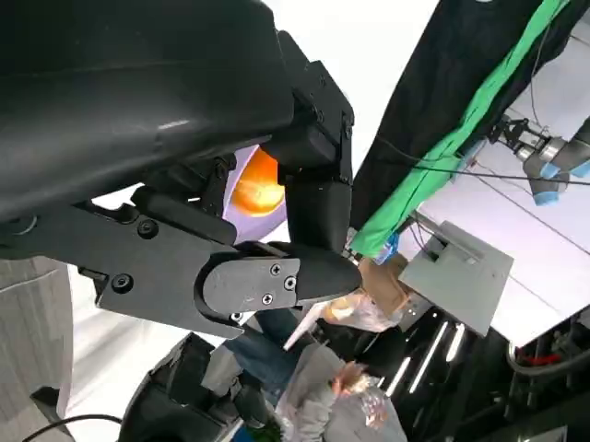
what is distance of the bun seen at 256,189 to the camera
0.347 metres
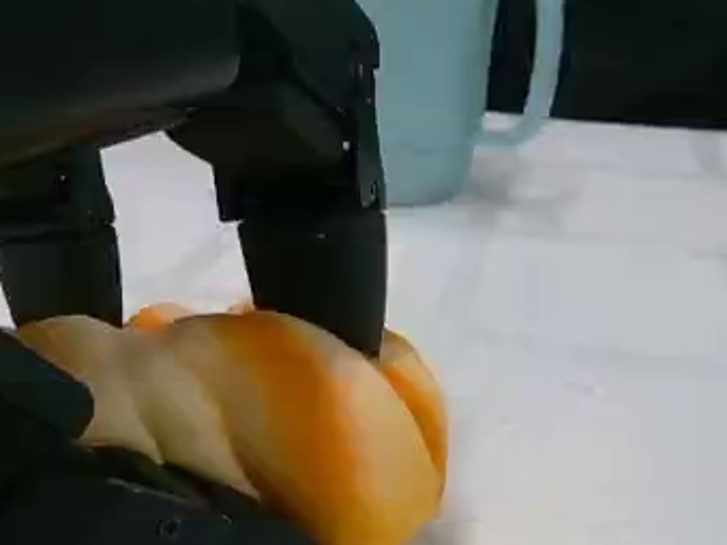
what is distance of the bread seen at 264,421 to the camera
0.125 metres
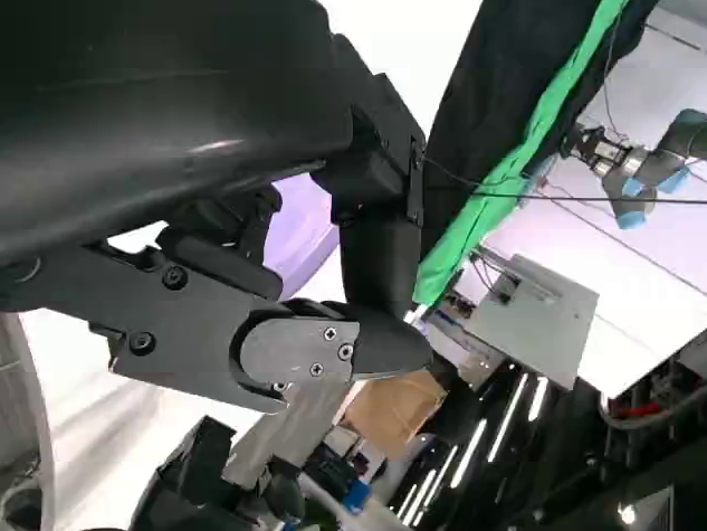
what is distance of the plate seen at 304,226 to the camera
0.430 metres
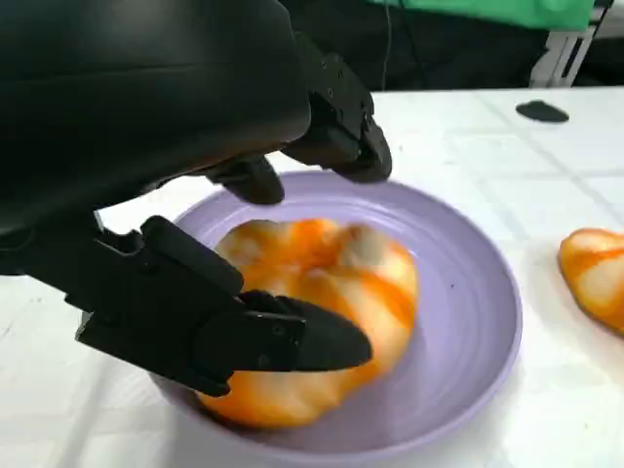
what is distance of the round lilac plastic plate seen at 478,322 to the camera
0.201 metres
